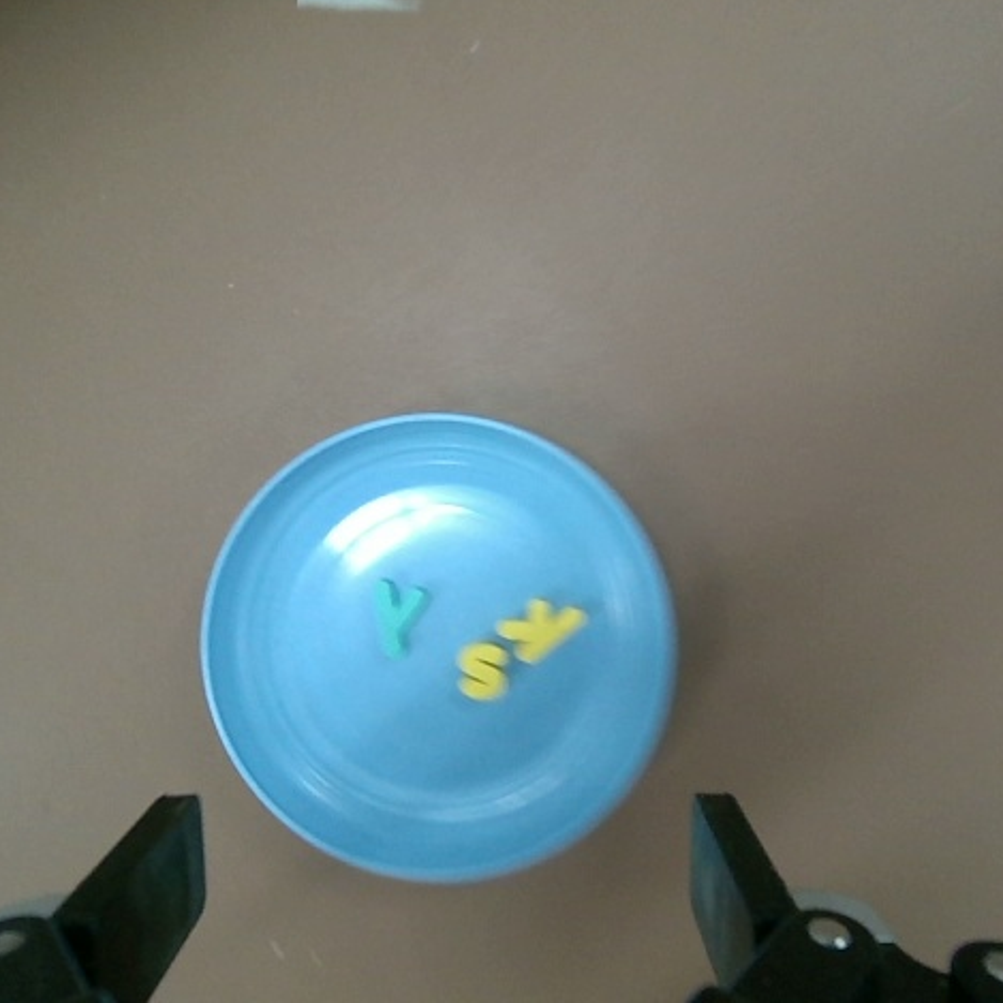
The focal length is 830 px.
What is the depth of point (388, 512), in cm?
36.1
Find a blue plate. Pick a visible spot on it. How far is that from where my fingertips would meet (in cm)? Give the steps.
Where the fingertips would meet: pixel (450, 812), depth ≈ 16.4 cm
Blue plate: pixel (441, 638), depth ≈ 36.3 cm
Forward = object depth − fingertip depth = 36.3 − 16.4 = 19.9 cm
Right of the fingertips ≈ -1.6 cm
Down from the fingertips ≈ -0.1 cm
Total distance = √(forward² + right² + down²) = √(19.9² + (-1.6)² + (-0.1)²) = 20.0 cm
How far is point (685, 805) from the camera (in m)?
0.371
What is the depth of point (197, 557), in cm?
37.2
